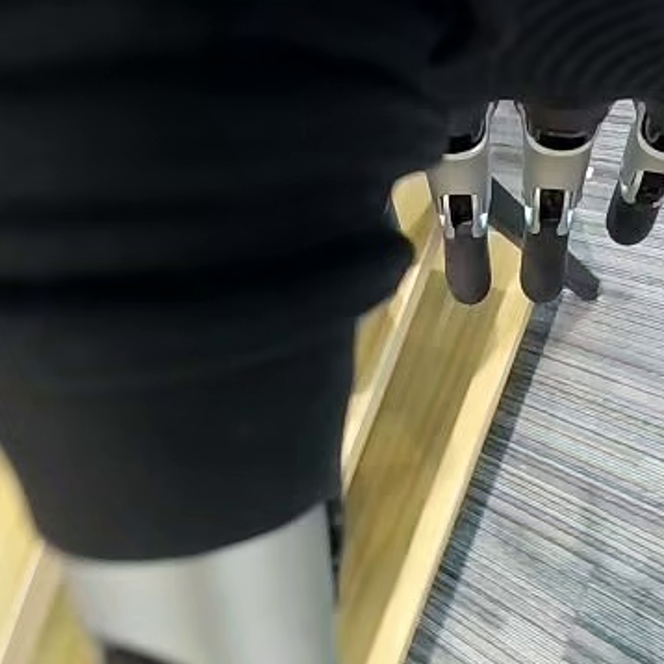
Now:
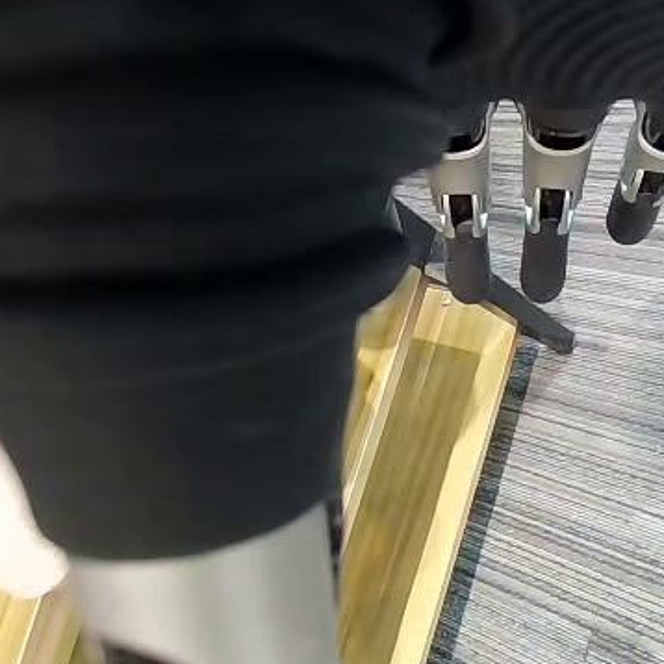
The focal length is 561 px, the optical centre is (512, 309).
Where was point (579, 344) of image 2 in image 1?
[604, 291]
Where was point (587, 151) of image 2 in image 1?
on the gripper
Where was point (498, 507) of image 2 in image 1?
[512, 443]
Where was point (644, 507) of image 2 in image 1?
[654, 452]
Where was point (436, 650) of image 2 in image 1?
[445, 570]
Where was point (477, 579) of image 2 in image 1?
[488, 508]
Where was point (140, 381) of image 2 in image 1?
on the gripper
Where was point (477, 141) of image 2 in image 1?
on the gripper
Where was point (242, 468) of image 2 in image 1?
on the gripper
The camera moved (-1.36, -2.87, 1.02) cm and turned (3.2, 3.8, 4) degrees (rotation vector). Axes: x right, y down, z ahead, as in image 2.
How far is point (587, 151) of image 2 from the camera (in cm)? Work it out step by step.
In image 1: it moves with the camera, so can't triangulate
Depth by eye ~ 13.4 cm
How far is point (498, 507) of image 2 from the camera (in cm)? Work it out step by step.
In image 1: (512, 443)
Lens distortion: small
Without the rotation = (512, 443) rotated by (-3.2, -3.8, -4) degrees = (485, 478)
Shift in y = 478 - 507 = -29 px
Pixels from centre = 478 - 309 = 169 px
Depth = (focal length * move down - pixels from centre * move ahead) / shift = (561 * (-2.87) - 169 * 1.02) / (-29) = (-1610.07 - 172.38) / (-29) = -1782.45 / (-29) = 61.5 cm
